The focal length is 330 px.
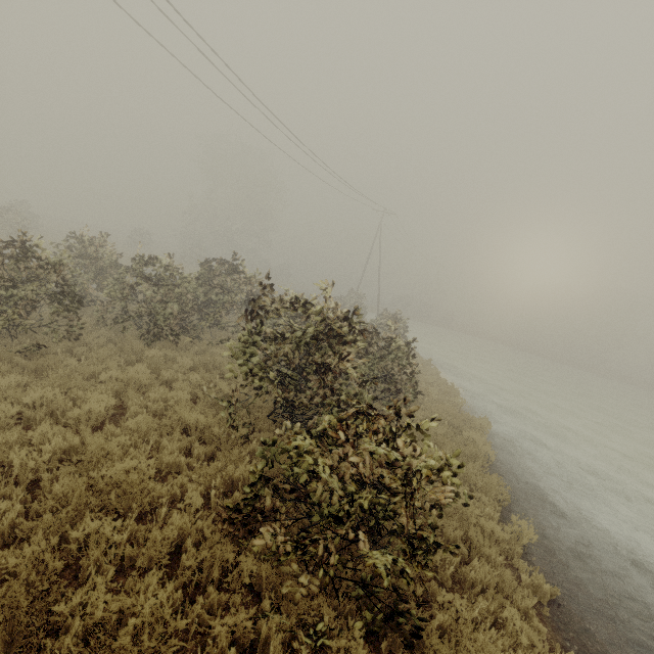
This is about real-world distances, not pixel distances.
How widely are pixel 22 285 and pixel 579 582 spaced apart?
45.7ft

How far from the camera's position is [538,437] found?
13.8 m

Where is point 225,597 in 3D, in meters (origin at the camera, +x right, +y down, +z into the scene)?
(-1.24, 3.29, 3.97)

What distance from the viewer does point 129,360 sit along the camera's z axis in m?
9.59

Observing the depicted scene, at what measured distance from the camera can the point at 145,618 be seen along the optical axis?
3318mm

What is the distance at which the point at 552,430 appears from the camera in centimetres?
1552

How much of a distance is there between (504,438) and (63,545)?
43.0ft

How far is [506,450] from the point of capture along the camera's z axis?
37.2 ft

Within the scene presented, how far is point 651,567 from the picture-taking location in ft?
23.6

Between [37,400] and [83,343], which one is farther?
[83,343]

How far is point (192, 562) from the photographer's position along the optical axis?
3.99 meters

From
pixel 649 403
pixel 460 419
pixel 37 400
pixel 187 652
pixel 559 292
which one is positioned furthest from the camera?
pixel 559 292

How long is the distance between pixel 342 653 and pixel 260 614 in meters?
1.00

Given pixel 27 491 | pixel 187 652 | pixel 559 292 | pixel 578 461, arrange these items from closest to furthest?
1. pixel 187 652
2. pixel 27 491
3. pixel 578 461
4. pixel 559 292

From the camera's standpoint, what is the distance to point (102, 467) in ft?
17.7

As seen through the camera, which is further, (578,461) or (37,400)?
(578,461)

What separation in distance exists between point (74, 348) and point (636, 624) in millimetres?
13605

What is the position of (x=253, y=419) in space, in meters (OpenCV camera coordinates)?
(-1.76, 2.23, 7.88)

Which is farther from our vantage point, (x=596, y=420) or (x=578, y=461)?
(x=596, y=420)

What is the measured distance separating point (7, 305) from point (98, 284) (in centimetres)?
572

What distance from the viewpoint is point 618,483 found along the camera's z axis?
11.5m
